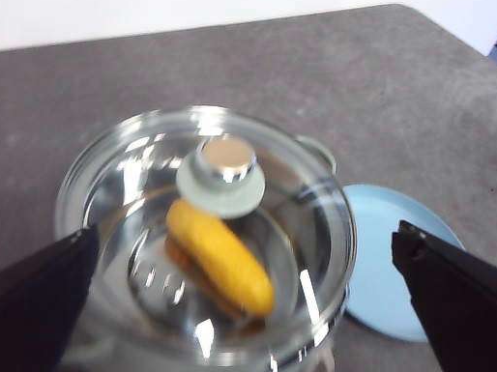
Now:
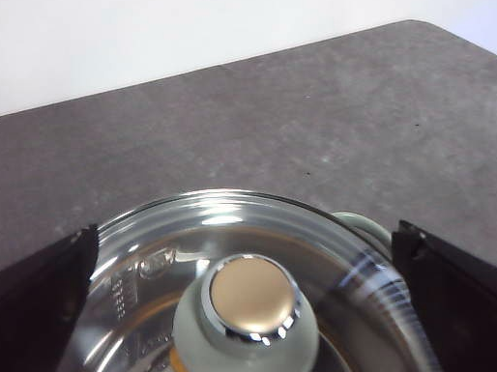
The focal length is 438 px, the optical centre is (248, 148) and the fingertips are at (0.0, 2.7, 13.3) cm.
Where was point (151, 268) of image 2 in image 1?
[159, 158]
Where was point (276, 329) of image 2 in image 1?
[238, 173]
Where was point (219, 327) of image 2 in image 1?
[206, 169]
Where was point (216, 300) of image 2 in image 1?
[205, 155]
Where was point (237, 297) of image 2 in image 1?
[218, 156]
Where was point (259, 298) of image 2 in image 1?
[231, 158]
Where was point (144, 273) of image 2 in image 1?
[153, 165]
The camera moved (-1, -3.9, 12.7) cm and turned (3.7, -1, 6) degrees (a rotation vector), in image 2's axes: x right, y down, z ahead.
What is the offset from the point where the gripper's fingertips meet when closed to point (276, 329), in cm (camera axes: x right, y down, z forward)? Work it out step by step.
In image 1: (238, 173)
Lens distortion: small
Without the rotation = (238, 173) rotated by (-3.7, 1, -6) degrees = (250, 202)
Shift in y = 202 - 329 = -127 px
Pixels from centre = 202 - 148 = 54 px
Depth = (focal length * move down - pixels from centre * move ahead) / shift = (438 * (-3.9) - 54 * 12.7) / (-127) = (-1708.2 - 685.8) / (-127) = -2394 / (-127) = 18.9 cm
Right of the camera = (x - centre x) * depth / focal length = (276 - 248) * 18.9 / 438 = 1.2 cm
Down from the camera = (y - centre y) * depth / focal length = (329 - 148) * 18.9 / 438 = 7.8 cm
From the fingertips = (right, down, depth) - fingertips = (1.2, 7.8, 18.9) - (0.0, 2.7, 13.3) = (1.2, 5.1, 5.6) cm
Between the fingers? no
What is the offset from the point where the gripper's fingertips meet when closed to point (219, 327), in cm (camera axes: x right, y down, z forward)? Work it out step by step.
In image 1: (206, 169)
Lens distortion: small
Without the rotation = (206, 169) rotated by (-3.7, 1, -6) degrees = (217, 201)
Shift in y = 201 - 327 = -126 px
Pixels from centre = 201 - 148 = 53 px
Depth = (focal length * move down - pixels from centre * move ahead) / shift = (438 * (-3.9) - 53 * 12.7) / (-126) = (-1708.2 - 673.1) / (-126) = -2381.3 / (-126) = 18.9 cm
Right of the camera = (x - centre x) * depth / focal length = (219 - 248) * 18.9 / 438 = -1.3 cm
Down from the camera = (y - centre y) * depth / focal length = (327 - 148) * 18.9 / 438 = 7.7 cm
From the fingertips = (right, down, depth) - fingertips = (-1.3, 7.7, 18.9) - (0.0, 2.7, 13.3) = (-1.3, 5.0, 5.6) cm
Between the fingers? no
